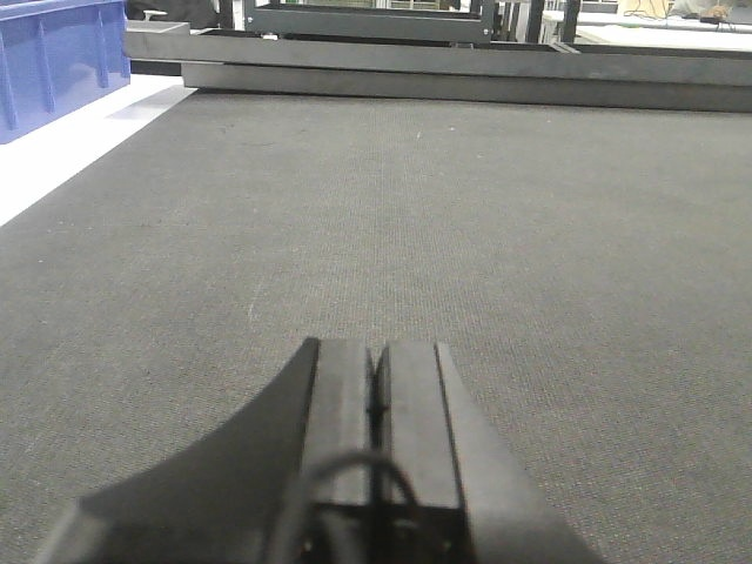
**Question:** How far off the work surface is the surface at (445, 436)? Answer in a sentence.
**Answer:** Relative to the work surface, the height of the surface at (445, 436) is 5.7 inches.

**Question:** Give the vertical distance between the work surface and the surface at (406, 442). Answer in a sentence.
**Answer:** Relative to the work surface, the height of the surface at (406, 442) is 5.7 inches.

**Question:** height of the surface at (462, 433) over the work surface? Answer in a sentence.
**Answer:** Relative to the work surface, the height of the surface at (462, 433) is 5.7 inches.

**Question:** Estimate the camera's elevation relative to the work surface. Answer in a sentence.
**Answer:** The lens's height over the work surface is 8.1 inches.

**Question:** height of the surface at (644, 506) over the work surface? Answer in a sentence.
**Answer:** Measured up from the work surface, the surface at (644, 506) is at 0.0 inches.

